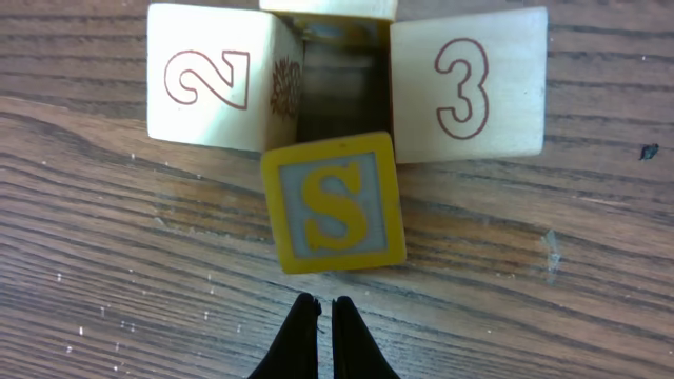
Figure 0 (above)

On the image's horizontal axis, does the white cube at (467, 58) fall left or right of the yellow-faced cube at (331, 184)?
Right
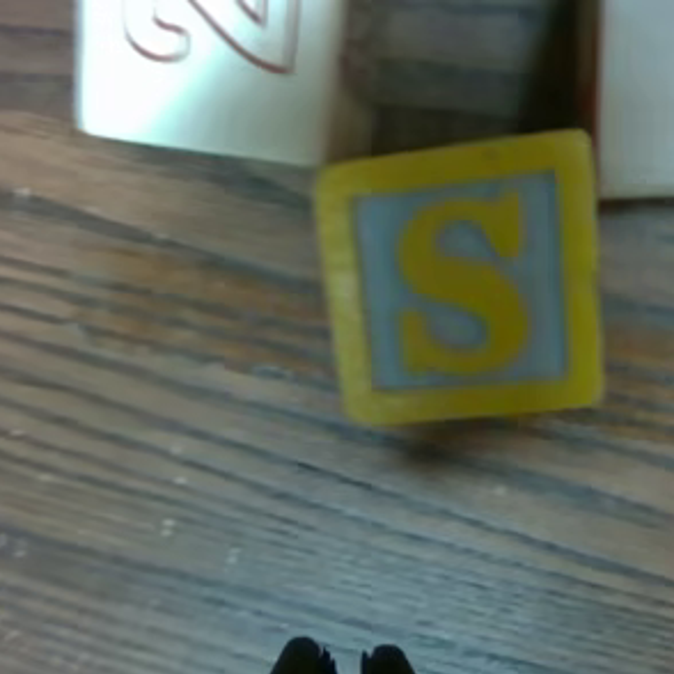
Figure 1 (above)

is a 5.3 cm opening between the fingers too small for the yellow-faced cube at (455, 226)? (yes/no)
No
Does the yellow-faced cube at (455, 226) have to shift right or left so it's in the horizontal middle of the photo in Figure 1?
Left
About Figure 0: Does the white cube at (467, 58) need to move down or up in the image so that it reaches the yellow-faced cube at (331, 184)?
Down
